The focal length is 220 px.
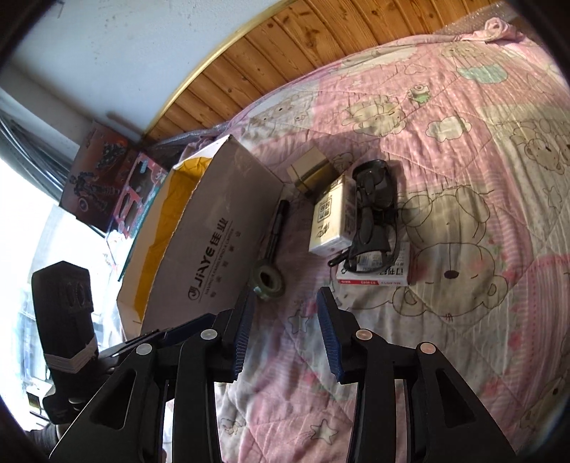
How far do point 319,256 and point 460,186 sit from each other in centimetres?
17.7

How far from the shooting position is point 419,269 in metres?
0.167

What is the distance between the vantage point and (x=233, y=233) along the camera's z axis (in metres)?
0.277

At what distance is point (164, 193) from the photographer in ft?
1.322

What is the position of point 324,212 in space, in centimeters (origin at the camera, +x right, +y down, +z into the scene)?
(4.4, -2.4, 22.7)

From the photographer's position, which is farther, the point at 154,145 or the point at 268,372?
the point at 154,145

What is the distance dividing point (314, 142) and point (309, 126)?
61 mm

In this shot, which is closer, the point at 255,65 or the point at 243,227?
the point at 243,227

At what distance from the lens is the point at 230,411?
21.1cm

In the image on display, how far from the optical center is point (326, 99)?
1.260 feet

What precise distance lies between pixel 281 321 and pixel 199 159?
0.287 metres

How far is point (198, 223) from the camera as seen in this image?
24.2 cm

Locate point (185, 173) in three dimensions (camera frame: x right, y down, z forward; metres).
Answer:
(-0.202, -0.129, 0.415)

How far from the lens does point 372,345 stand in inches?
2.76

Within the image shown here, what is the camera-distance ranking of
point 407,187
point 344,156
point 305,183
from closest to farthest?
point 407,187 < point 305,183 < point 344,156

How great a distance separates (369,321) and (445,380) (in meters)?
0.135

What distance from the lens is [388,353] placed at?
0.212 feet
